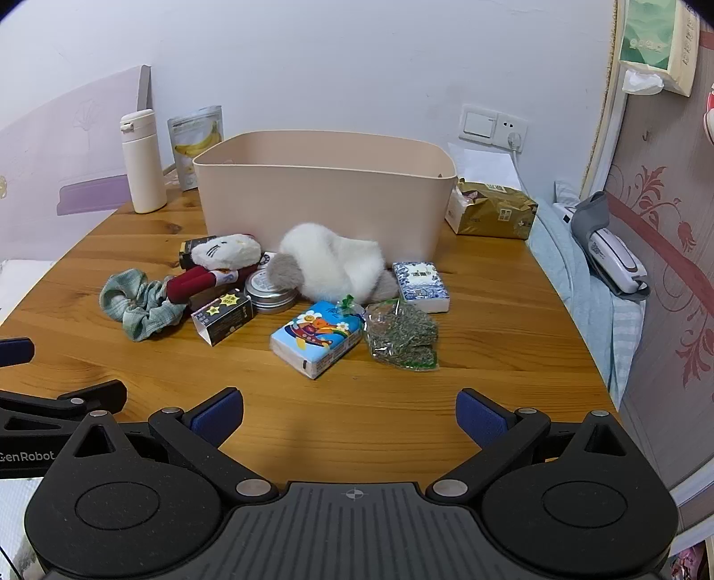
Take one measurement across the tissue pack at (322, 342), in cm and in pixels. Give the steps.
Actual size ≈ 5.0 cm
Edges: (300, 314), (337, 360)
Size in pixels = sqrt((337 - 300)^2 + (360 - 314)^2) = 59 px
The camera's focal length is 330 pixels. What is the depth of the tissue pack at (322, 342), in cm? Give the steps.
Depth = focal length * actual size / size in pixels = 330 * 5.0 / 59 = 28.0 cm
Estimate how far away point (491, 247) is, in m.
0.446
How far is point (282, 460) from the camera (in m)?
0.201
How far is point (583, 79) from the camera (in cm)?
52.7
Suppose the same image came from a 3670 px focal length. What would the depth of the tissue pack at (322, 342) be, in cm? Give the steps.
Depth = focal length * actual size / size in pixels = 3670 * 5.0 / 59 = 311.0 cm
